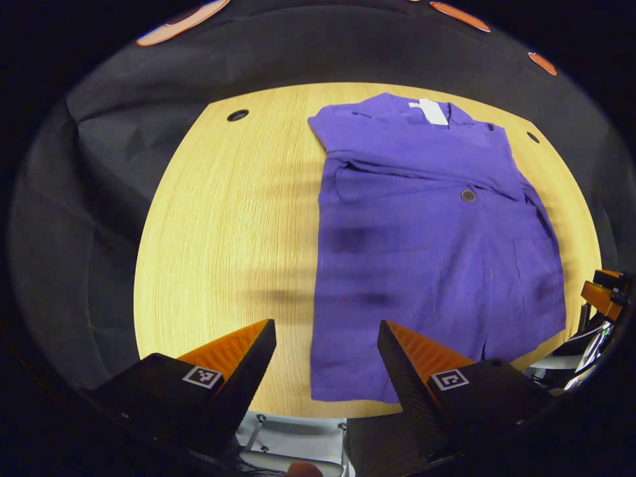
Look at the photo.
How much farther off is the spot at pixel (246, 171) than the spot at pixel (421, 193)? -> 5.9 centimetres
Camera-to-spot at pixel (318, 341) range? -> 22.2 centimetres
Report the depth value at the light wooden desk at (220, 232). -> 29.8 centimetres
How far from the spot at pixel (348, 255) is the spot at pixel (271, 117)? -> 38.1 centimetres
Tell me the distance between the camera and the spot at pixel (348, 255). -> 25.8 centimetres
